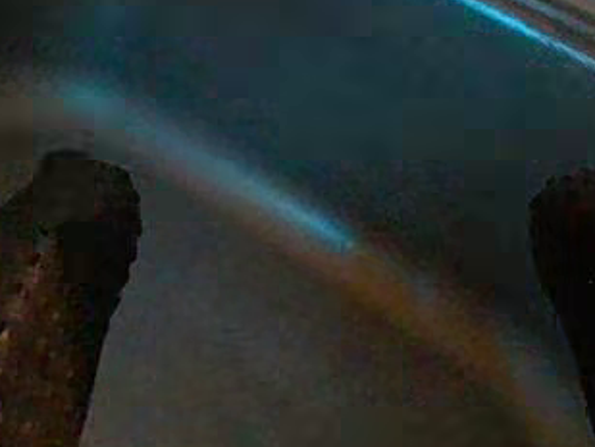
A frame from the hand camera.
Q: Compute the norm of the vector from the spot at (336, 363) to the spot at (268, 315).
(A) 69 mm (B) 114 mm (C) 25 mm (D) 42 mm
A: D
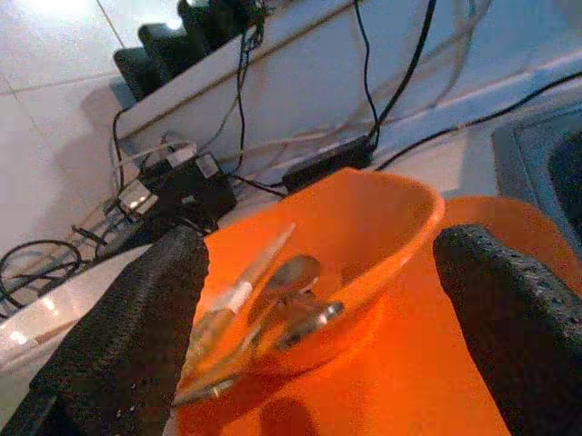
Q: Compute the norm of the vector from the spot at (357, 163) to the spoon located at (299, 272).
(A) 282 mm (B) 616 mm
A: A
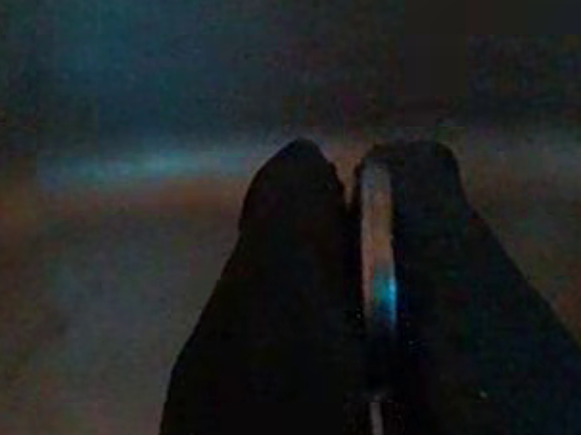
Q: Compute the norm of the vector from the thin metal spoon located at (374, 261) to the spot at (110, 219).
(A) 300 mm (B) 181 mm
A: A
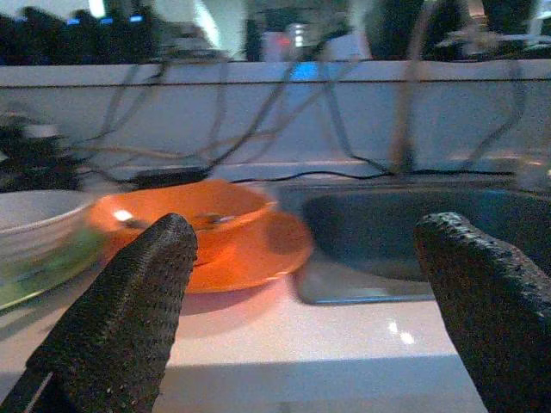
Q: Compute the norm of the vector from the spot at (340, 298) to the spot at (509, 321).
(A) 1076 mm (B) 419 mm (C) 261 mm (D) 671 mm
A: C
